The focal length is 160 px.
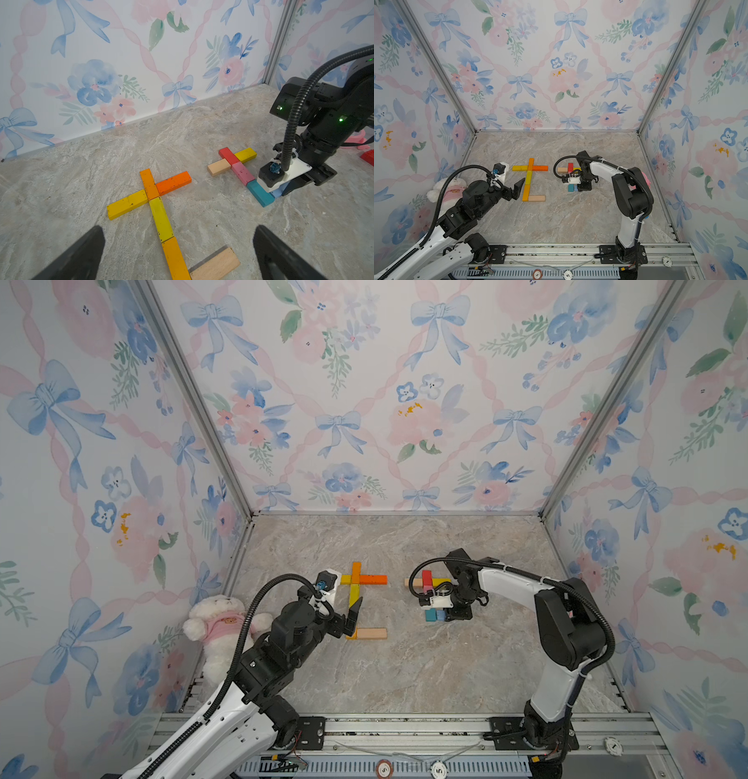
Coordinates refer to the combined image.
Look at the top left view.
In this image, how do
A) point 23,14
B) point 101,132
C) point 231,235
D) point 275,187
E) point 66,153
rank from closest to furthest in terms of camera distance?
point 275,187 → point 231,235 → point 23,14 → point 66,153 → point 101,132

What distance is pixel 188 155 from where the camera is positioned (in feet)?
1.581

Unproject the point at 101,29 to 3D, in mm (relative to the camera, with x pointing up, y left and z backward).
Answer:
(295, 243, -437)

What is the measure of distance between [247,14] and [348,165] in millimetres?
587

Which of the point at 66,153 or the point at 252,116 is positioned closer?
the point at 66,153

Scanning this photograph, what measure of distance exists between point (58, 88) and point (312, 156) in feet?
2.189

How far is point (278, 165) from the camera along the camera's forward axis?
302 mm

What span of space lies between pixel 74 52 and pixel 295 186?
64.6 cm

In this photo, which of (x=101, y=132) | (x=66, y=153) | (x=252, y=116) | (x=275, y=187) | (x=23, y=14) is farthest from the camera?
(x=252, y=116)

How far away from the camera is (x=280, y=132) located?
1.835ft

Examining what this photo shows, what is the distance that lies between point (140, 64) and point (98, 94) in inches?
6.79

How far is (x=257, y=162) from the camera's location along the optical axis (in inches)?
18.24

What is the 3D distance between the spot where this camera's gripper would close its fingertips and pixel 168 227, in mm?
258

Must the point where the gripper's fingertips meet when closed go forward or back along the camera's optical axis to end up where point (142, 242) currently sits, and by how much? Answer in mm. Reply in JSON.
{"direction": "forward", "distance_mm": 219}

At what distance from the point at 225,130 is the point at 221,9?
40.1 cm

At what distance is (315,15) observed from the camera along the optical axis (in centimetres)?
62.1

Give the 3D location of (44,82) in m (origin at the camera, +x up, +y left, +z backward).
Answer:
(0.158, 0.413, -0.437)

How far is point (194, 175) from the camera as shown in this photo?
0.430m

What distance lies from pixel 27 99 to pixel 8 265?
15.48 inches

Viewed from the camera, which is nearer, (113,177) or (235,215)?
(235,215)

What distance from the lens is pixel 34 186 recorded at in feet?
1.317

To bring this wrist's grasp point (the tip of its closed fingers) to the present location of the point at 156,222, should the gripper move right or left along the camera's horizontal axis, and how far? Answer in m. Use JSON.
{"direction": "left", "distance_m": 0.061}

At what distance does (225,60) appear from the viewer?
690mm

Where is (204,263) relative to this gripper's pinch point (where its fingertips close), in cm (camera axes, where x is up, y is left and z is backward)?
(-16.5, -3.7, -19.8)

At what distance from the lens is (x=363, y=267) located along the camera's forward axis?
29.5 centimetres

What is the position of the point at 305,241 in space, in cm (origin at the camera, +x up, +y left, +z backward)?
(-19.0, -23.5, -32.1)
